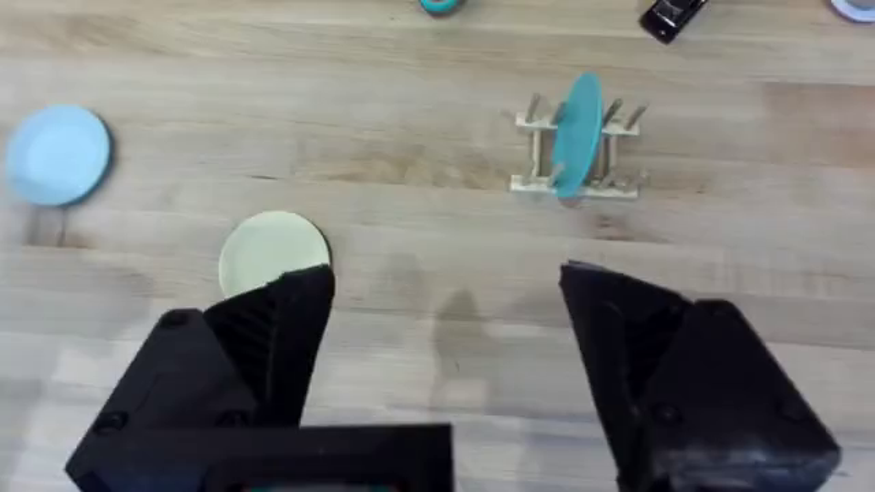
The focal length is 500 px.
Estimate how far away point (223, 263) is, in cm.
52.2
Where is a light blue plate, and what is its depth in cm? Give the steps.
Pixel: (56, 155)
Opposite edges: (60, 105), (60, 205)
Size in the image = 205 - 105 = 100 px
Actual size: about 11.5 cm
Distance from the camera = focal length * actual size / size in the image = 500 * 11.5 / 100 = 57.5 cm
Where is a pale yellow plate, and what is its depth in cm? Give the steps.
Pixel: (274, 252)
Opposite edges: (217, 264), (319, 230)
Size in the image = sqrt((319 - 217)^2 + (264 - 230)^2) = 108 px
Actual size: about 11.1 cm
Distance from the camera = focal length * actual size / size in the image = 500 * 11.1 / 108 = 51.4 cm
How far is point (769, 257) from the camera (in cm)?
49.8
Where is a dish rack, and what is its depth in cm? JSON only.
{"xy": [536, 183], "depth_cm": 50.7}
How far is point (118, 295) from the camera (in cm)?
52.2
